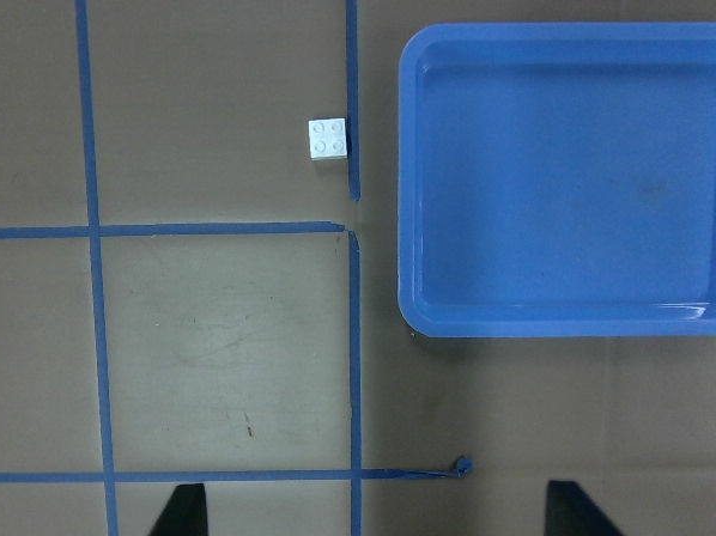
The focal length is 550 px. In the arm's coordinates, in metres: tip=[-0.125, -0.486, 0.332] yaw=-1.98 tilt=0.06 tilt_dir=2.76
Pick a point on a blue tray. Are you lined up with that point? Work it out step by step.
Blue tray: at (557, 142)
Going straight down, the gripper lands at: (349, 292)
Offset right in the picture ≈ 0.179 m
Offset up in the picture ≈ 0.129 m
Picture right, in the arm's axes = (cos(yaw), sin(yaw)) = (cos(-1.98), sin(-1.98)) = (-0.398, -0.917)
Picture up, in the arm's axes = (-sin(yaw), cos(yaw)) = (0.917, -0.398)
Move = offset right * picture right + offset up * picture up = 0.179 * (-0.398, -0.917) + 0.129 * (0.917, -0.398) = (0.047, -0.215) m
New position = tip + move = (-0.125, -0.486) + (0.047, -0.215) = (-0.078, -0.701) m
Length of the move = sqrt(0.047^2 + (-0.215)^2) = 0.220 m
Lined up (within 0.02 m)? 0.220 >= 0.02, so no
